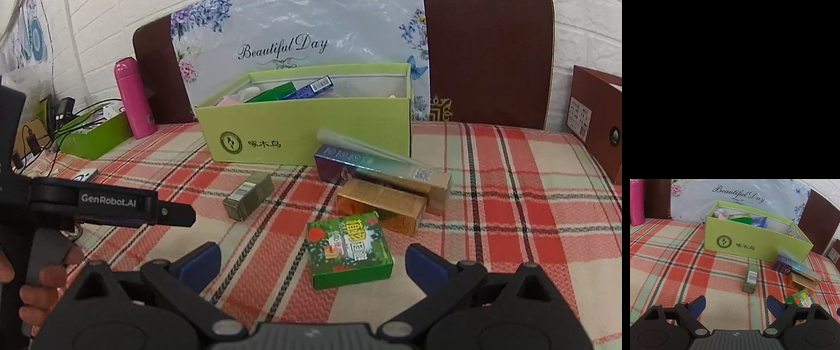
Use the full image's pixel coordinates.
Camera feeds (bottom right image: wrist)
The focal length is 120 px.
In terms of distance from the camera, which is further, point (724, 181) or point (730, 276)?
point (724, 181)

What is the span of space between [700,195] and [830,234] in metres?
0.561

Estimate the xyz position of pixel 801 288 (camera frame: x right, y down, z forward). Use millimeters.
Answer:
(159, 58, 252)

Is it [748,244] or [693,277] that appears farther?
[748,244]

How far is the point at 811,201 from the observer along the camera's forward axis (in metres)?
0.326

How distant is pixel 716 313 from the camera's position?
0.587 feet

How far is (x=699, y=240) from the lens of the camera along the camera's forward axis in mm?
310

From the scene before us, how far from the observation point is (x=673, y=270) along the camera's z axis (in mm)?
221

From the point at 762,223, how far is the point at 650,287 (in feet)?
0.968

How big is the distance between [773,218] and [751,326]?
344mm

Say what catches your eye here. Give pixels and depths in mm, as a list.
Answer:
- plaid tablecloth (665, 262): 229 mm

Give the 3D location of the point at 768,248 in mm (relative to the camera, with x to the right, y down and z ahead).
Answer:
(82, -39, 278)

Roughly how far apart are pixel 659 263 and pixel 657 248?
0.056m

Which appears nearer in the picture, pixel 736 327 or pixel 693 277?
pixel 736 327

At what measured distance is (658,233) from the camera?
29.8cm

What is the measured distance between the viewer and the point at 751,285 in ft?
0.689

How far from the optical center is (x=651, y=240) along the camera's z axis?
269mm
